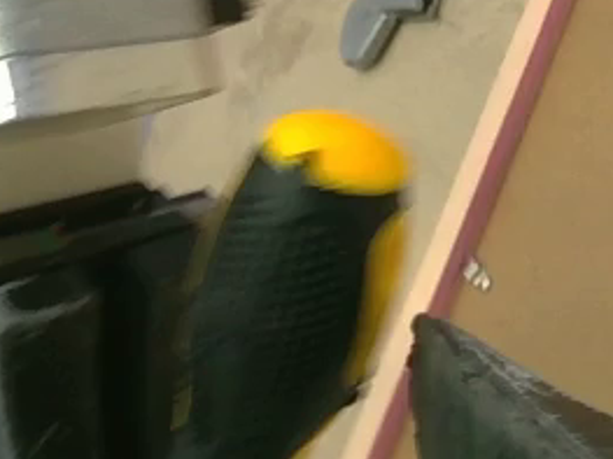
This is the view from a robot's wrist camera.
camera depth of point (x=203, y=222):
213 mm
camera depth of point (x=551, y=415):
106 mm
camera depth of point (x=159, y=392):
192 mm
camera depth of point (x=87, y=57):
149 mm
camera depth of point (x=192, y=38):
162 mm
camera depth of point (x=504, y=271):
429 mm
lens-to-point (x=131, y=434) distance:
192 mm
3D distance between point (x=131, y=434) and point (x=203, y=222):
47 mm
